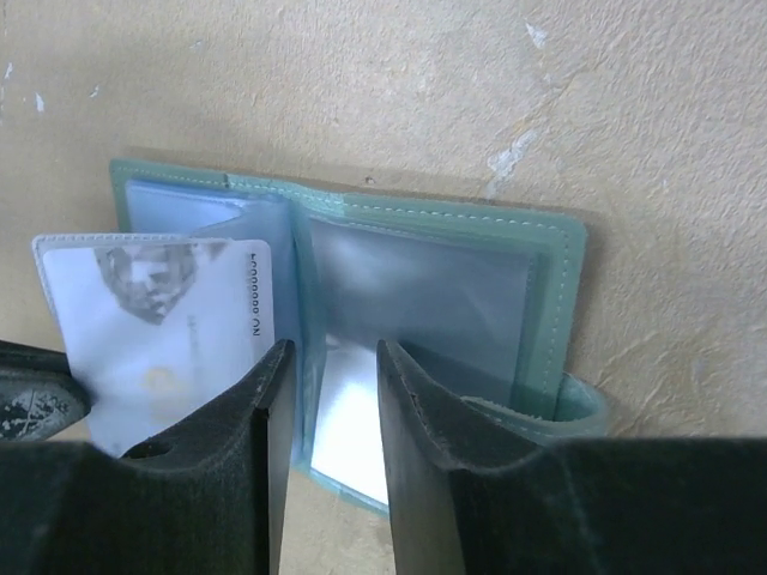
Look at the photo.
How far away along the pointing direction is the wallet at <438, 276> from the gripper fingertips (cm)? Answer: Approximately 0.8 centimetres
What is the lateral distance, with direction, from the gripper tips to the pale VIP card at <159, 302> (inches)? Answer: Left 1.7 inches
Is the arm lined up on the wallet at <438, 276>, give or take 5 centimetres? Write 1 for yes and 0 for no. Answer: 1
